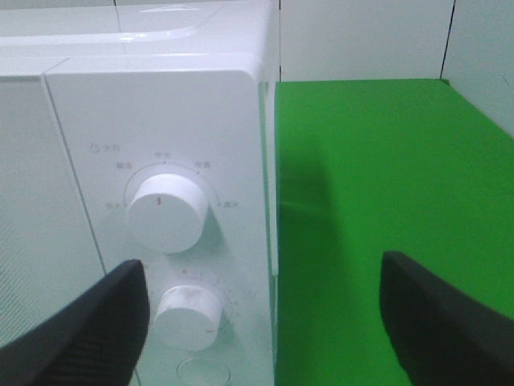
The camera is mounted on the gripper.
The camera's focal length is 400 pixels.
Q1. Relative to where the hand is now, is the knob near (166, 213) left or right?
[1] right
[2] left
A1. [2] left

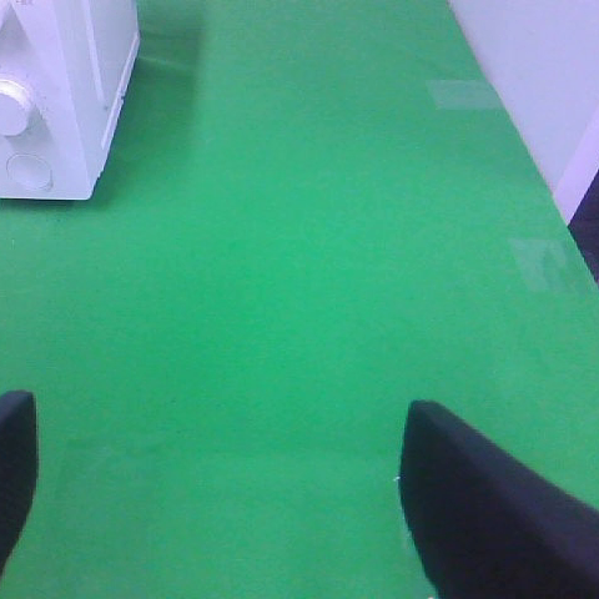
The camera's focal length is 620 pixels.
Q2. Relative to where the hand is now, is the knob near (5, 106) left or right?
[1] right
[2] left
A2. [2] left

